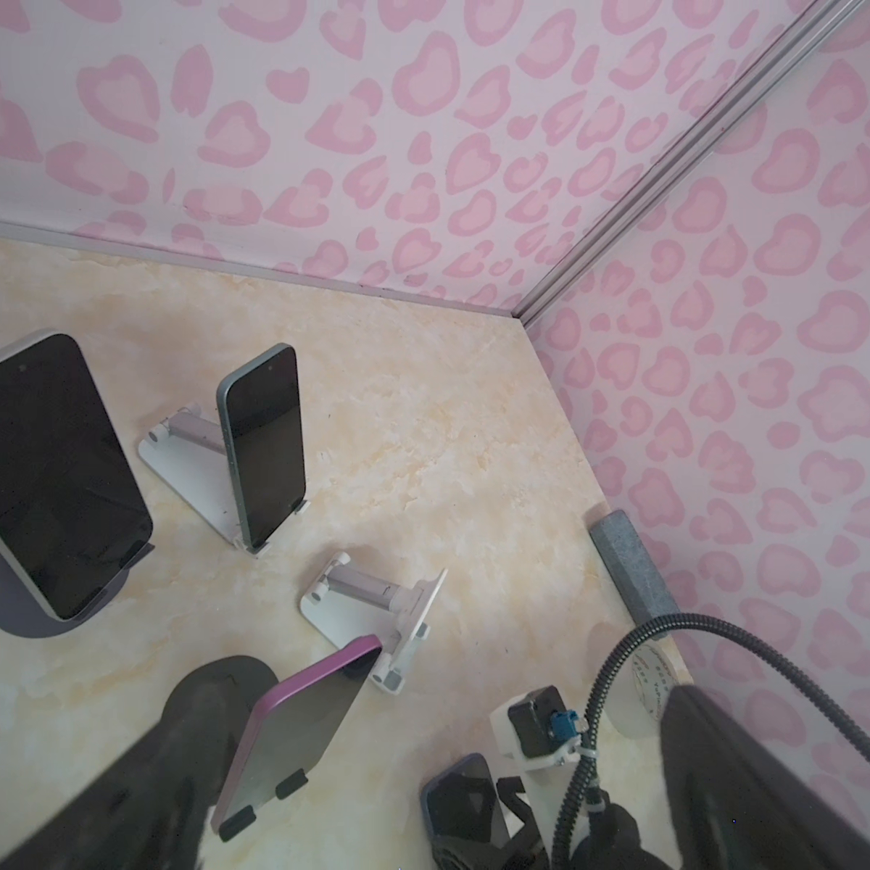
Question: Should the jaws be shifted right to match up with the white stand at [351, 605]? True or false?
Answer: false

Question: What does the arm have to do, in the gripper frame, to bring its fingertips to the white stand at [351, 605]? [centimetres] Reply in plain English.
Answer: It's 8.1 cm left, 23.0 cm down and 25.4 cm forward in the gripper's frame.

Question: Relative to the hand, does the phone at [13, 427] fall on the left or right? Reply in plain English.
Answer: I'm going with left.

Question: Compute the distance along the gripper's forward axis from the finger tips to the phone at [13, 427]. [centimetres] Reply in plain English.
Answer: 13.6 cm ahead.

